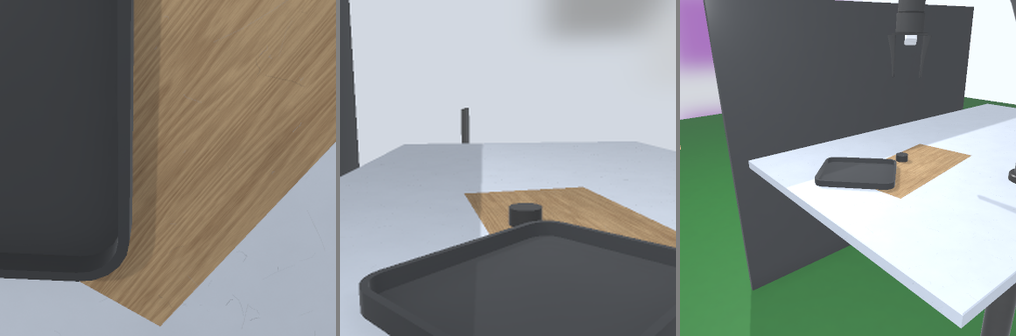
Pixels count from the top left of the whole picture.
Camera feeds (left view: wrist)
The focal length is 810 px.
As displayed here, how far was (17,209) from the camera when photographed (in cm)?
44.4

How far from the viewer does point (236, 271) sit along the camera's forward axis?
464 millimetres

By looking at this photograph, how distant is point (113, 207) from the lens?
0.44 meters

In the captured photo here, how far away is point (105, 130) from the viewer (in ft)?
1.37

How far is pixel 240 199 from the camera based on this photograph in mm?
438

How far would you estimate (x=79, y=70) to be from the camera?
40.1 centimetres

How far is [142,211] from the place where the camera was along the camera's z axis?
1.461 feet

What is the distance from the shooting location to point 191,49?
0.40m

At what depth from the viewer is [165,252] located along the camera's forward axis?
45.8 cm
